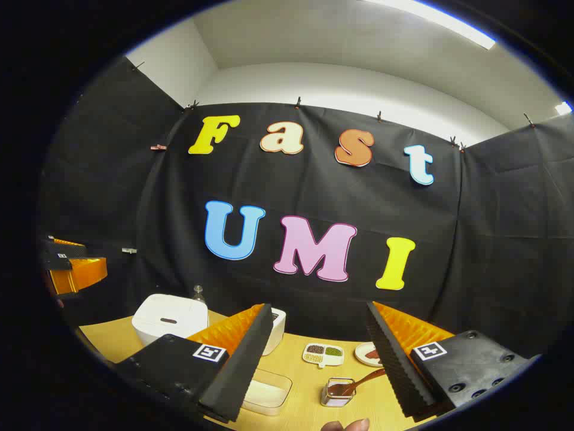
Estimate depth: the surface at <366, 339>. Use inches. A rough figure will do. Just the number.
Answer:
29
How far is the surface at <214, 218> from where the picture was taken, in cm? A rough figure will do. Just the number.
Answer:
94
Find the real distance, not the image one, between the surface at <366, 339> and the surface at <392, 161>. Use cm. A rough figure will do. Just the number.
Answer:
109
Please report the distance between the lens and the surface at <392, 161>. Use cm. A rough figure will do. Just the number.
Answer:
86
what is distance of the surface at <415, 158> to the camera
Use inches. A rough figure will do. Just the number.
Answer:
33
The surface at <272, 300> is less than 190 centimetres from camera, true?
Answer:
yes
